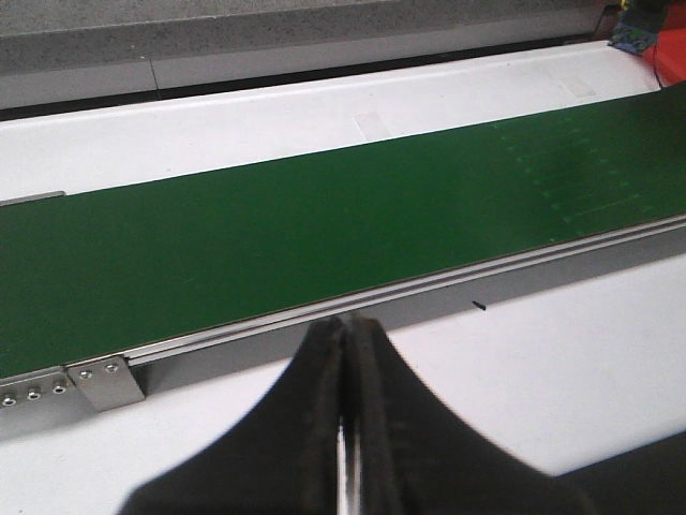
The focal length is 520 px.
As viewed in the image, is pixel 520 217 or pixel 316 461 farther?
pixel 520 217

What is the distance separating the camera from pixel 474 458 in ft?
0.223

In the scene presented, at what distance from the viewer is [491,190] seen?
443mm

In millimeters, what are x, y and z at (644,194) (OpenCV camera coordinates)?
(253, -33, 446)

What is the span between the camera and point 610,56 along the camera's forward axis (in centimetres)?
71.2

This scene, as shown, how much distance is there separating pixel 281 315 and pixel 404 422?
11.52 inches

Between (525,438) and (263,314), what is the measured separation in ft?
0.688

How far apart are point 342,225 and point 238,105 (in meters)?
0.269

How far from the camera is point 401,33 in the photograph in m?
0.624

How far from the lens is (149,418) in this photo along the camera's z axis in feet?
1.244

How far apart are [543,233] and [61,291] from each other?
0.357 m

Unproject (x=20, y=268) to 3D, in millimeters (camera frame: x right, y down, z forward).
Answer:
(-227, 25, 373)

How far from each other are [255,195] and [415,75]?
0.331 metres

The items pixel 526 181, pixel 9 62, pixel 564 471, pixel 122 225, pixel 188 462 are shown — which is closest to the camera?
pixel 188 462

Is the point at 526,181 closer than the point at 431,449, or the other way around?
the point at 431,449

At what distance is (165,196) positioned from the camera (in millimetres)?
423

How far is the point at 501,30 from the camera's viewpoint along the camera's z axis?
677mm

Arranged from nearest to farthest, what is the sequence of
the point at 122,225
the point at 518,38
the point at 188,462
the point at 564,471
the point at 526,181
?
the point at 188,462 → the point at 564,471 → the point at 122,225 → the point at 526,181 → the point at 518,38

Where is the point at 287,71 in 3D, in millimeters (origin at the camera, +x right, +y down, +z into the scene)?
(-67, -194, 629)

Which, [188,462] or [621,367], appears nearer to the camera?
[188,462]

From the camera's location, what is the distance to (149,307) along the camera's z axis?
0.358m

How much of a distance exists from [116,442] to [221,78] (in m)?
0.407

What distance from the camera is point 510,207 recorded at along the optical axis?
0.431 meters
